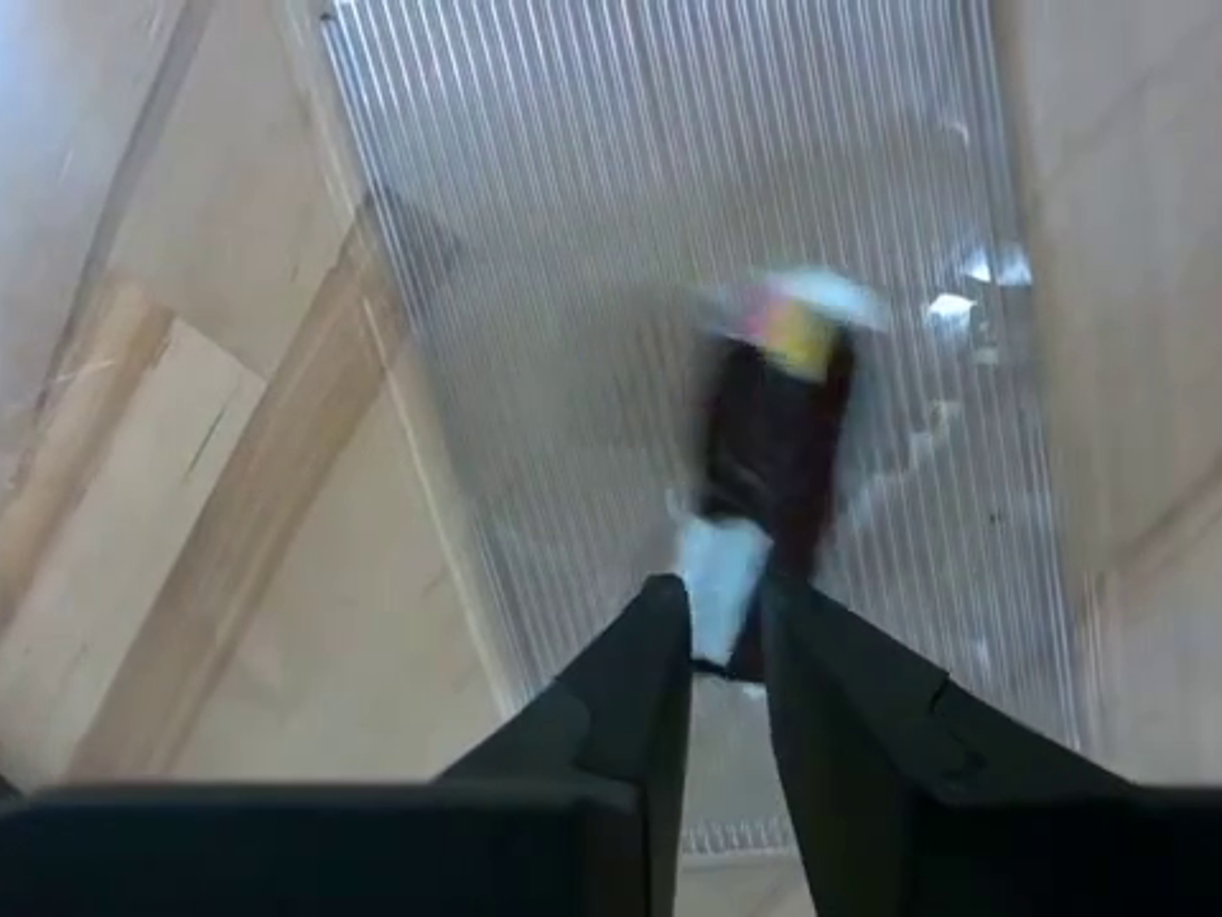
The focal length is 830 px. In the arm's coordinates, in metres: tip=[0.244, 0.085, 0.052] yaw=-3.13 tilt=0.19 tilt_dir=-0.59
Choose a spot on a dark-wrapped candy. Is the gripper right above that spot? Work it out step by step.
Dark-wrapped candy: pixel (777, 434)
Where the gripper would land: (747, 501)
Offset right in the picture ≈ 0.005 m
Offset up in the picture ≈ 0.013 m
Picture right, in the arm's axes = (cos(yaw), sin(yaw)) = (cos(-3.13), sin(-3.13)) = (-1.000, -0.012)
Picture up, in the arm's axes = (-sin(yaw), cos(yaw)) = (0.012, -1.000)
Move = offset right × picture right + offset up × picture up = 0.005 × (-1.000, -0.012) + 0.013 × (0.012, -1.000) = (-0.005, -0.013) m
New position = tip + move = (0.244, 0.085) + (-0.005, -0.013) = (0.239, 0.072) m
Distance to move = √((-0.005)² + (-0.013)²) = 0.014 m
Lined up (within 0.02 m)? 0.014 < 0.02, so yes
